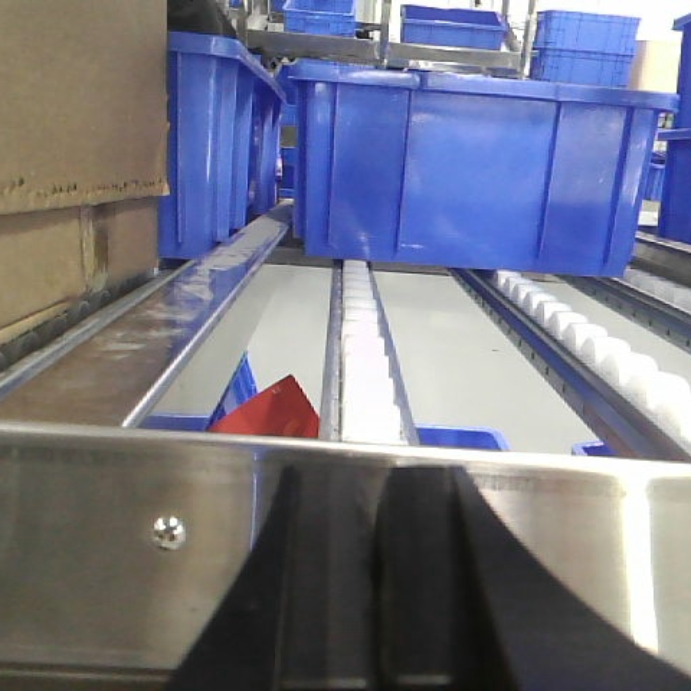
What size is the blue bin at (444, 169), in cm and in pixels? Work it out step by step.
Actual size ≈ 32.8 cm
Edge pixels: (300, 157), (641, 186)
Size in pixels = √((641 - 300)² + (186 - 157)²) = 342 px
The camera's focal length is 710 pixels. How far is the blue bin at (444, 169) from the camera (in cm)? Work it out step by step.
Depth = focal length · actual size / size in pixels = 710 · 32.8 / 342 = 68.1 cm
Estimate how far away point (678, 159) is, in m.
0.908
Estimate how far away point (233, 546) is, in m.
0.178
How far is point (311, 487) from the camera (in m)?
0.107
